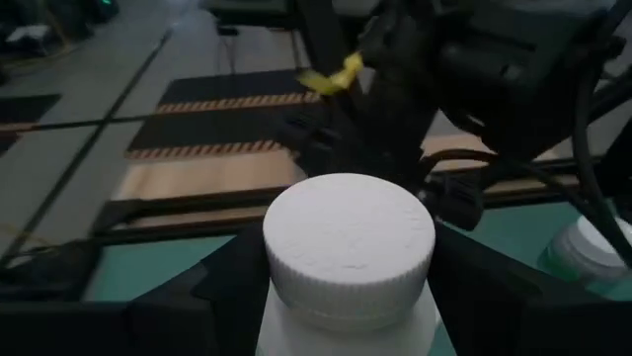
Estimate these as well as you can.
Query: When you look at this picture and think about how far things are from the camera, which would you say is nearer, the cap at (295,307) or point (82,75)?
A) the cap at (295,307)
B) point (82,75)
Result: A) the cap at (295,307)
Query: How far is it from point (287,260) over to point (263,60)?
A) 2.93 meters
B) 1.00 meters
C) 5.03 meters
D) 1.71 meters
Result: A) 2.93 meters
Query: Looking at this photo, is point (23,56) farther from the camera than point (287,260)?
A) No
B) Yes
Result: B) Yes
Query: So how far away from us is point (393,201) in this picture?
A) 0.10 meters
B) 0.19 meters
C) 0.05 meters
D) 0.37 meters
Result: A) 0.10 meters
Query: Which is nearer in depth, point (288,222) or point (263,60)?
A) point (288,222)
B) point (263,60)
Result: A) point (288,222)
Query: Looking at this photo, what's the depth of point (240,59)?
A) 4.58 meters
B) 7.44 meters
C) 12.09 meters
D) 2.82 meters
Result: D) 2.82 meters
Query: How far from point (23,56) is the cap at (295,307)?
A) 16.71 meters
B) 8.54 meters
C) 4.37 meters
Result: C) 4.37 meters
